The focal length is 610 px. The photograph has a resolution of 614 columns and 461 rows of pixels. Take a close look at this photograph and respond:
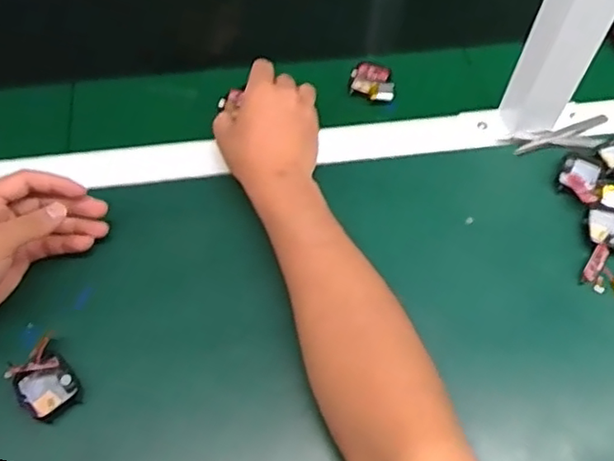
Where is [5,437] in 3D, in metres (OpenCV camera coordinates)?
(-0.207, 0.142, 0.414)

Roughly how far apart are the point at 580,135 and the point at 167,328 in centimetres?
41.4

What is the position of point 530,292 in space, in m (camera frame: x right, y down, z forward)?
(0.182, 0.050, 0.497)

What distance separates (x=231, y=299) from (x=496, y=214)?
0.240 meters

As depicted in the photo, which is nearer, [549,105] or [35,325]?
[35,325]

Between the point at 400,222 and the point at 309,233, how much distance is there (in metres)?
0.119

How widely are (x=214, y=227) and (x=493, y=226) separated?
238 mm

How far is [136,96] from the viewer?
623 mm

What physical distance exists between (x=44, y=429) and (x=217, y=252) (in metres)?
0.178

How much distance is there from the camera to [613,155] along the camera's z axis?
0.554 metres

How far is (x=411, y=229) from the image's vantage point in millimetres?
525

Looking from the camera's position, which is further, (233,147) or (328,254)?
(233,147)

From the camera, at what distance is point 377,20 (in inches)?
37.72

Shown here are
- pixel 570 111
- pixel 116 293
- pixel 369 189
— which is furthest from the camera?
pixel 570 111

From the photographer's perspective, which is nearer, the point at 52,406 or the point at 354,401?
the point at 354,401

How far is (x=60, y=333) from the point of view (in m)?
0.456

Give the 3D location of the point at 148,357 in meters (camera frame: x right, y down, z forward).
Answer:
(-0.120, 0.095, 0.456)

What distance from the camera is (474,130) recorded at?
57.5 cm

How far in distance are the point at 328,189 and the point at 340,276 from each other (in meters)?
0.126

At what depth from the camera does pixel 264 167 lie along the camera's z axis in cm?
48.6

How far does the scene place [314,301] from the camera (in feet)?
1.385

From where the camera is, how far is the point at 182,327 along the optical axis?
1.530 ft

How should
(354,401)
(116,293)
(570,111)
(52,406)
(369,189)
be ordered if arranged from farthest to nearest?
(570,111), (369,189), (116,293), (52,406), (354,401)
